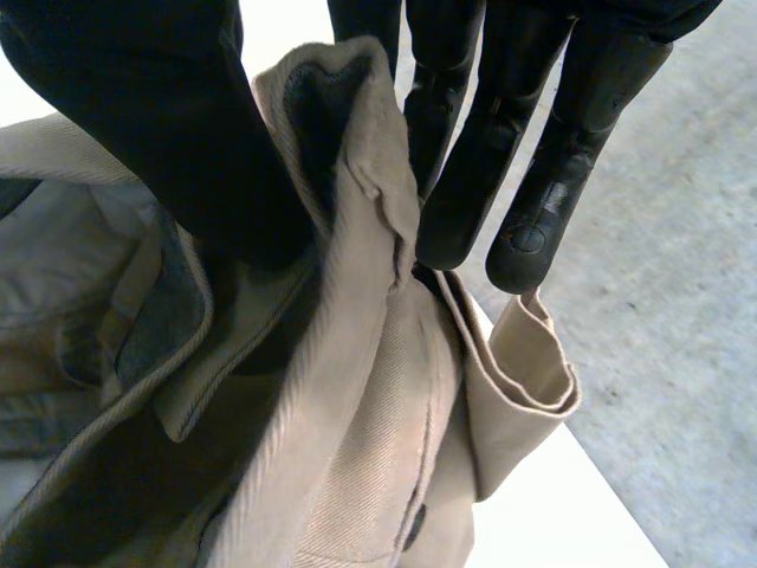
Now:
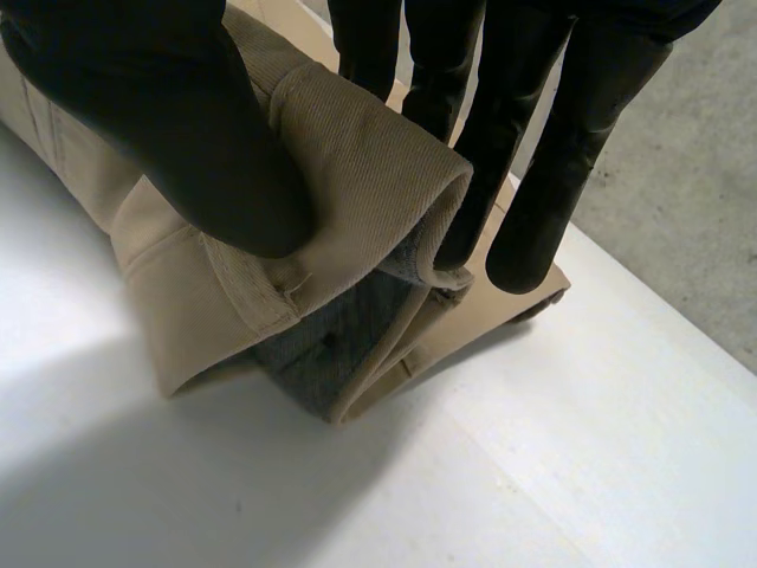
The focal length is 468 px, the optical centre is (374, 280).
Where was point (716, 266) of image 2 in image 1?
[716, 530]
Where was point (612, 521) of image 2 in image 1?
out of view
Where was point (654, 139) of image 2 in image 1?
[668, 374]
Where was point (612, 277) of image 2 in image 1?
[600, 510]
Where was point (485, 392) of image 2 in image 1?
out of view
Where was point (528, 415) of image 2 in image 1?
out of view
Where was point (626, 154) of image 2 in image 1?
[637, 380]
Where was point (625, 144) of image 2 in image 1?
[637, 370]
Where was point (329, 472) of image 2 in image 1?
out of view
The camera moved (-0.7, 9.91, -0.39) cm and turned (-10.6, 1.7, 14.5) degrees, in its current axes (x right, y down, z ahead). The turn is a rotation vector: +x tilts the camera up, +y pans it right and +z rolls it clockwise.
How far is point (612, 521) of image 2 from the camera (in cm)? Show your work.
Same point in image 1: out of view, so can't triangulate
Depth: about 20.3 cm
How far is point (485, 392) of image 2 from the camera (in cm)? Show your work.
Same point in image 1: out of view, so can't triangulate
Depth: about 22.3 cm
